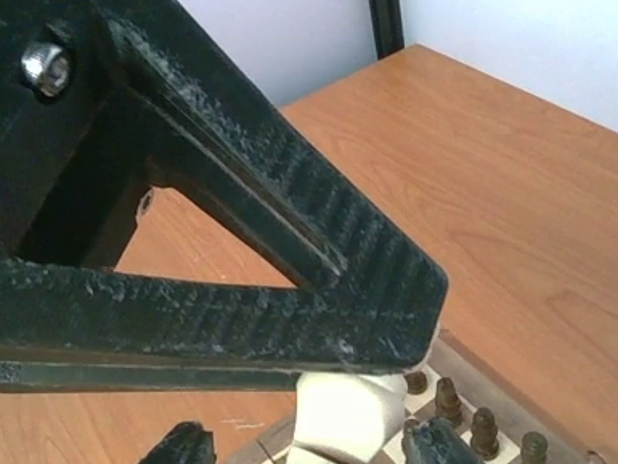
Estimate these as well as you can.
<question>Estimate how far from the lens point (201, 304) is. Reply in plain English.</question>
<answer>3.3 inches.</answer>
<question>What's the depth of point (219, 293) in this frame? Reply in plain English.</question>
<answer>3.3 inches, roughly.</answer>
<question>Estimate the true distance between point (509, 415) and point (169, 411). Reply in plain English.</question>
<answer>Straight line: 9.6 inches.</answer>
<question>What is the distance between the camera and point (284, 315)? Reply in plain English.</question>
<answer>The depth is 3.4 inches.</answer>
